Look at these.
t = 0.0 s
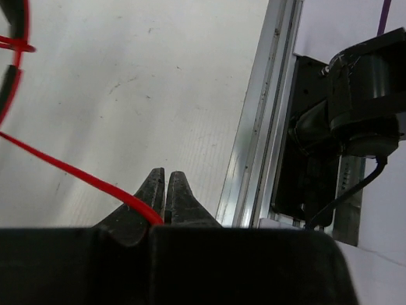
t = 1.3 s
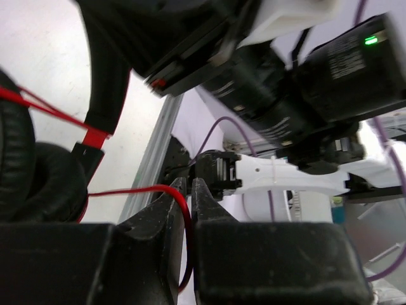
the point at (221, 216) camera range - 85 mm
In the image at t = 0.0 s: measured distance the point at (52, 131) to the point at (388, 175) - 399 mm
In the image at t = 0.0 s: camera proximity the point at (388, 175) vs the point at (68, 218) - the point at (68, 218)
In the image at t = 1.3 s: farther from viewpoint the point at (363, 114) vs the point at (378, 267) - the point at (378, 267)
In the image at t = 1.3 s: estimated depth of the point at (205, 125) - 706 mm
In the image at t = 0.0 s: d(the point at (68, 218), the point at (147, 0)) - 265 mm
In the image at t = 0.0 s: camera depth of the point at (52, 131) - 293 mm
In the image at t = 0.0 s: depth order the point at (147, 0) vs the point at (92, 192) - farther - the point at (147, 0)
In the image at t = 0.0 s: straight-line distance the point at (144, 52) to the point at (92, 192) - 167 mm
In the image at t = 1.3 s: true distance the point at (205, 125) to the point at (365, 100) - 554 mm
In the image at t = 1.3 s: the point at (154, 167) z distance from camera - 493 mm
